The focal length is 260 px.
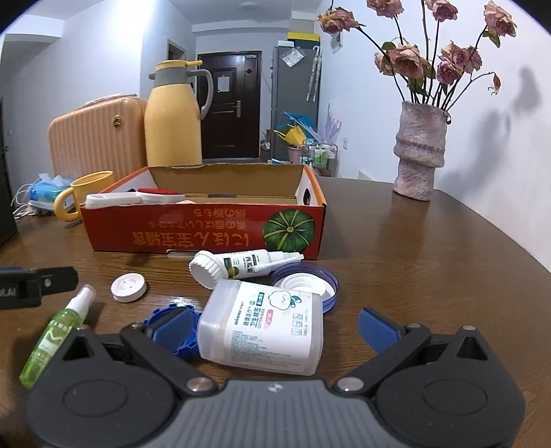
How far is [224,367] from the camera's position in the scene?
17.7 centimetres

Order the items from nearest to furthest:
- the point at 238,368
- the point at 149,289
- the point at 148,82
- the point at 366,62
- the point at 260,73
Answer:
the point at 238,368 < the point at 149,289 < the point at 366,62 < the point at 148,82 < the point at 260,73

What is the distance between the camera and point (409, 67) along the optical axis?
327 mm

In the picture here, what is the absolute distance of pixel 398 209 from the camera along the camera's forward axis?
494mm

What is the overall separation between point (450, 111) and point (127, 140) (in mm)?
943

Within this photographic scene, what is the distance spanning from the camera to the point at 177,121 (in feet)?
1.611

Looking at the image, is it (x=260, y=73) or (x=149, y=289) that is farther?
(x=260, y=73)

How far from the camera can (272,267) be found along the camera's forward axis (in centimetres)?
26.7

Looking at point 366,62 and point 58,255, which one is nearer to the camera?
point 58,255

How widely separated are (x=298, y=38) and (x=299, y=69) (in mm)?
483

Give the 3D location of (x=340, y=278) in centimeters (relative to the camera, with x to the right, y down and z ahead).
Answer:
(7.2, 3.3, 28.3)

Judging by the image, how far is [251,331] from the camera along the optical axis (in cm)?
15.8

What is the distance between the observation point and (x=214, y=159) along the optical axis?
14.938 feet

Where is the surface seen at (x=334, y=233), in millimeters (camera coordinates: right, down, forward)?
(87, -23, 380)

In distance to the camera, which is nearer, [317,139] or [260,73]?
[317,139]

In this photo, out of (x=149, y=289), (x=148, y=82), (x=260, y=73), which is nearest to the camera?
(x=149, y=289)

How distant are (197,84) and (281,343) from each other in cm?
506.9

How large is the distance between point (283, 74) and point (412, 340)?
3.193 metres

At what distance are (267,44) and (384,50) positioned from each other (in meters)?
4.526

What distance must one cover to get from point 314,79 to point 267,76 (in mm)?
1826

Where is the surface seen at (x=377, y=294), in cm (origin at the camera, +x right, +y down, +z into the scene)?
(10.8, 4.9, 25.8)

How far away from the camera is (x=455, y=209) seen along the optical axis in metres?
0.541

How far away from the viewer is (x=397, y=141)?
1.836 ft
